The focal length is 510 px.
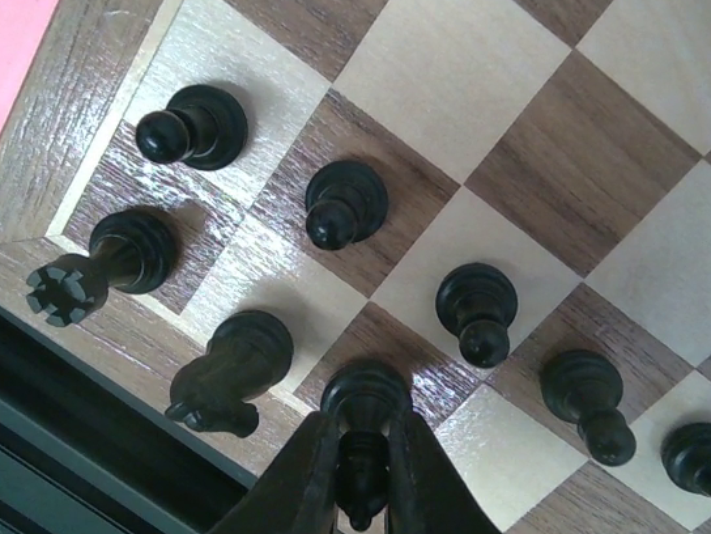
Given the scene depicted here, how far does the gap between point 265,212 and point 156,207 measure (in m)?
0.02

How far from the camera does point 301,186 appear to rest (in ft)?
0.33

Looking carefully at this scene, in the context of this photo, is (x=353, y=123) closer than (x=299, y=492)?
No

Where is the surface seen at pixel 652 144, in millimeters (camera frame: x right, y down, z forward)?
(53, -22, 90)

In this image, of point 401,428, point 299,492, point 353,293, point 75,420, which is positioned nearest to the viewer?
point 299,492

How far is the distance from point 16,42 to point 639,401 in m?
0.16

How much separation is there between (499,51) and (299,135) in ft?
0.13

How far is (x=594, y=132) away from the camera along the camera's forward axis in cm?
9.1

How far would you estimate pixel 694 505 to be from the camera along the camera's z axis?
0.11 m

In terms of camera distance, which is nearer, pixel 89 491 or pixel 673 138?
pixel 673 138

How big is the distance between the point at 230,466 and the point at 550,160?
150 millimetres

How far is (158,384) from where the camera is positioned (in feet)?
0.40

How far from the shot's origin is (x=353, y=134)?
0.10 m

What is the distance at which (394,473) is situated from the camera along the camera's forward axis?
0.267 feet

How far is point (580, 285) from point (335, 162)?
54 millimetres

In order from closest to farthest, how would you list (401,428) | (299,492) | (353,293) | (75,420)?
(299,492), (401,428), (353,293), (75,420)

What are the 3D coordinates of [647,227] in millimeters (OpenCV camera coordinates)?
(55, -8, 95)

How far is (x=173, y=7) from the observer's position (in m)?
0.09

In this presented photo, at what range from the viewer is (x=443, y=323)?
0.10 metres

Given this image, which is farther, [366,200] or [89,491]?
[89,491]

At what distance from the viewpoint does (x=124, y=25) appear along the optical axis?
9.5 cm

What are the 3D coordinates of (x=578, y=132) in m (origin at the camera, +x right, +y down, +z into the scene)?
(0.040, -0.024, 0.091)

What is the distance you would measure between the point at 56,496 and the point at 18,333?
56 mm
